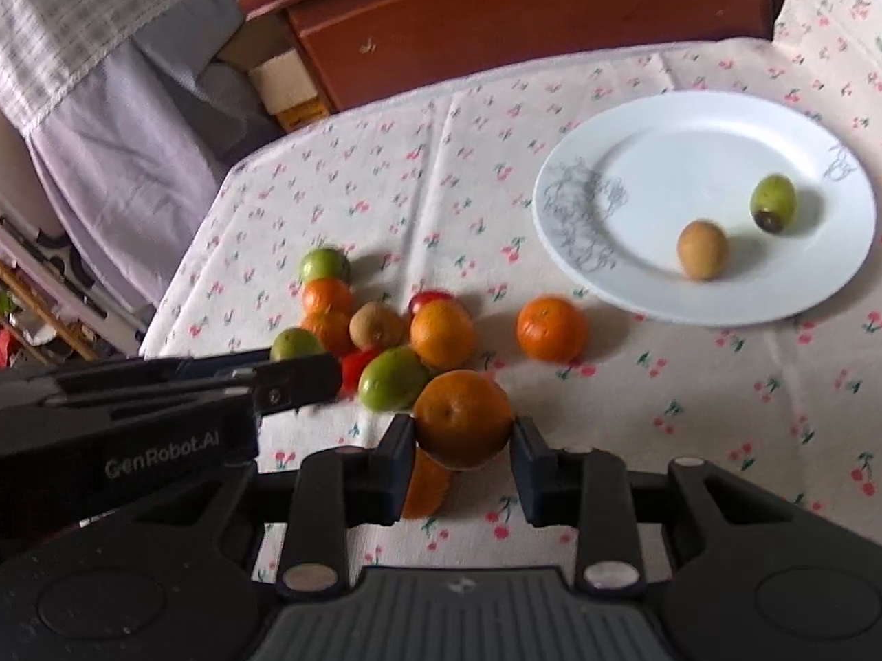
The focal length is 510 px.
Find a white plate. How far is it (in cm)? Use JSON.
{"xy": [644, 168], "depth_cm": 29.8}
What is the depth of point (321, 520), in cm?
7.0
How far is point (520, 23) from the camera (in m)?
0.391
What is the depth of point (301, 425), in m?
0.261
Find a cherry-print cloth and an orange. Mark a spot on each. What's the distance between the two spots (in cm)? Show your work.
Cherry-print cloth: at (873, 410), depth ~ 16.2 cm
Orange: at (460, 413), depth ~ 13.5 cm
Difference in the image plane ~ 17.7 cm
Depth difference = 16.2 - 13.5 = 2.7 cm
Distance = sqrt(difference in the image plane**2 + depth difference**2) = sqrt(17.7**2 + 2.7**2) = 17.9 cm
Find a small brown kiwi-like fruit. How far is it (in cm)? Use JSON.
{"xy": [701, 246], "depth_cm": 22.1}
